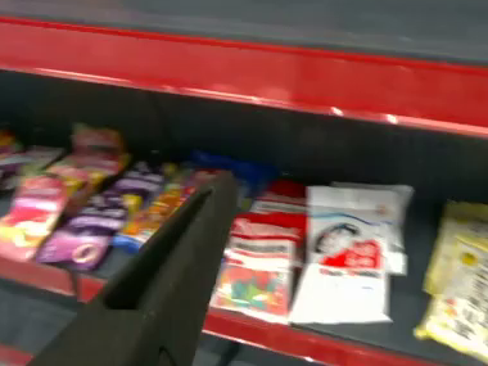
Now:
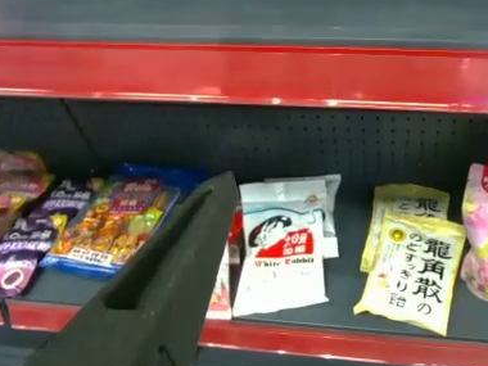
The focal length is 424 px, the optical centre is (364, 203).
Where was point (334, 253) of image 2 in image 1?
[400, 270]
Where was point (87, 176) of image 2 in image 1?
[160, 160]
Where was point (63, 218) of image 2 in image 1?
[137, 199]
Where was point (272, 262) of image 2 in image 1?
[335, 271]
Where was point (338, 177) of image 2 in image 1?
[410, 190]
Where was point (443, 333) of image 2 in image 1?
out of view
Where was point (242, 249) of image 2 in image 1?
[304, 254]
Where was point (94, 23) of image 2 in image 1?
[208, 18]
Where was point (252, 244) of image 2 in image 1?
[316, 250]
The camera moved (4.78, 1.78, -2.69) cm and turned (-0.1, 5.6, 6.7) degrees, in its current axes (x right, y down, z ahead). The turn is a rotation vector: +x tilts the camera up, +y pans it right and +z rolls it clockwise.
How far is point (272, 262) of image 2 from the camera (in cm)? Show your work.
In image 1: (335, 271)
Lens distortion: small
With the camera's turn undone = (335, 271) rotated by (0.1, -5.6, -6.7) degrees = (301, 276)
Parallax in x = 301 - 272 = 29 px
Pixels from centre = 301 - 364 = -63 px
Depth = (focal length × move right - pixels from centre × move ahead) / parallax = (424 × 4.78 - (-63) × (-2.69)) / 29 = (2026.72 - 169.47) / 29 = 1857.25 / 29 = 64.0 cm
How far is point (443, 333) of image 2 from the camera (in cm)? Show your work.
In image 1: out of view, so can't triangulate
Depth by eye ≈ 57.6 cm
